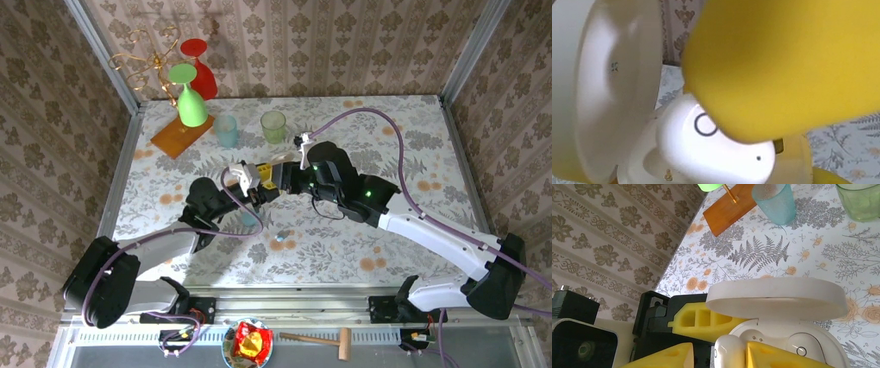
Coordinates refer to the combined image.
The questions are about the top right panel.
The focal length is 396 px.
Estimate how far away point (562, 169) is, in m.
0.066
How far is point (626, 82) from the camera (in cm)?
9.3
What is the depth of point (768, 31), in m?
0.042
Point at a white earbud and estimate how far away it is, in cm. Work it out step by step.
Location: (718, 152)
Endpoints: (659, 120), (764, 181)
Size in the image = sqrt((764 - 659)^2 + (181 - 120)^2) = 121 px
Actual size: about 2.0 cm
Depth = focal length * actual size / size in the image = 396 * 2.0 / 121 = 6.5 cm
